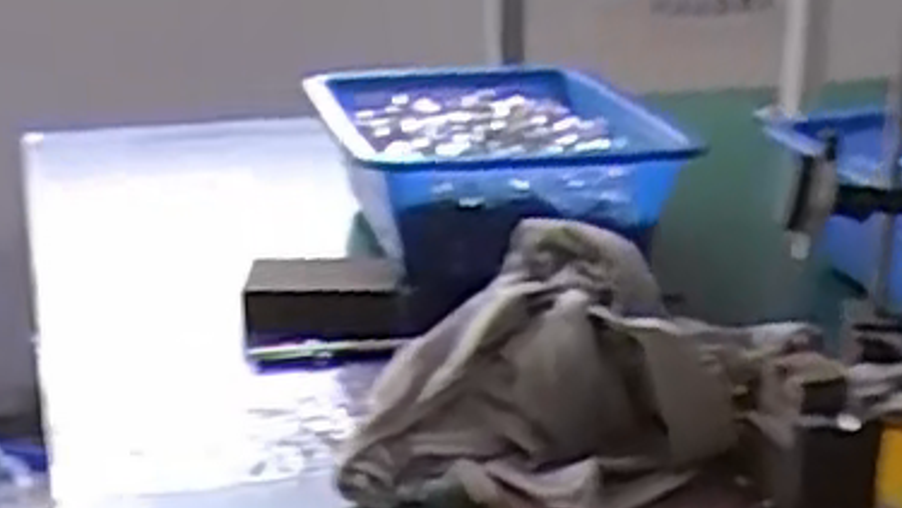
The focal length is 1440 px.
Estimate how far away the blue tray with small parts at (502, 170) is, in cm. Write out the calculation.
Endpoints: (337, 147), (703, 147)
Actual span ≈ 25.8 cm
Span in the image = 703 − 337 = 366 px
Depth = focal length × actual span / span in the image = 1440 × 25.8 / 366 = 101.5 cm
